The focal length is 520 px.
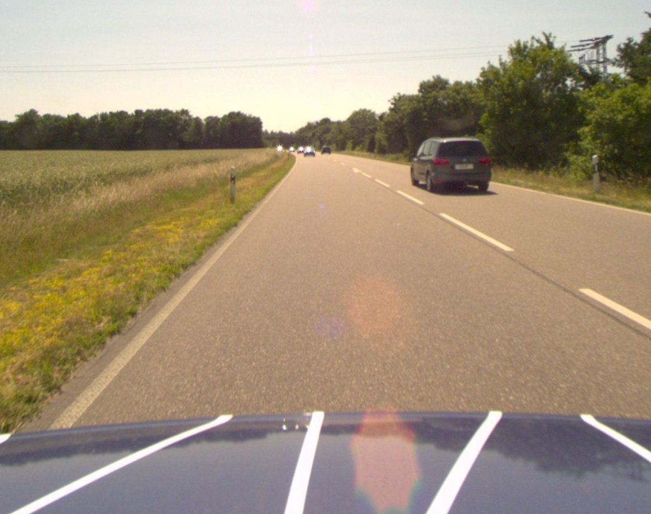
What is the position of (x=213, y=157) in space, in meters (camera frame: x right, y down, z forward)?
(-8.29, -7.42, 38.03)

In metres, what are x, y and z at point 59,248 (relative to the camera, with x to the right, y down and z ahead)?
(-4.58, -0.18, 9.10)

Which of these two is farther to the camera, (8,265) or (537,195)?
(537,195)

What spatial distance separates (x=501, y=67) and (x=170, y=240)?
943 inches

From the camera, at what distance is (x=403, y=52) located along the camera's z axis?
37273 millimetres

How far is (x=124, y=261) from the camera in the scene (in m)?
7.85

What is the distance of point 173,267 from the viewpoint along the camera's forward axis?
7313 mm

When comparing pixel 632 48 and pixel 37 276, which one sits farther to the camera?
pixel 632 48

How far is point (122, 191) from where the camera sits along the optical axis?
16930mm

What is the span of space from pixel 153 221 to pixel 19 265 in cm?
485

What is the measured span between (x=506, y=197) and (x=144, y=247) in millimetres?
9490

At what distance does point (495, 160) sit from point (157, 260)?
9.15 m

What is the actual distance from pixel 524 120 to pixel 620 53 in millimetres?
11298

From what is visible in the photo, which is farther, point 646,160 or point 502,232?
point 646,160

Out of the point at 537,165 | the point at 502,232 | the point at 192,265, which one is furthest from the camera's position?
the point at 537,165

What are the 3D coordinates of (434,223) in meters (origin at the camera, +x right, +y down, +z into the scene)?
(2.26, -0.74, 10.92)

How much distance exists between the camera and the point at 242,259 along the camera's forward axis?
809 cm

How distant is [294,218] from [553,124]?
18638 mm

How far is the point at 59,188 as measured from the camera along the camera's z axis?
13.8 m

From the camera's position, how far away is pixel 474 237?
365 inches

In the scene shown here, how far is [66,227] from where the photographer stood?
407 inches

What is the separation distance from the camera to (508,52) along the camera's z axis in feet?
94.3

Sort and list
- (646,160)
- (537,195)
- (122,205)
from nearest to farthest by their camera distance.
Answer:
(122,205) → (537,195) → (646,160)
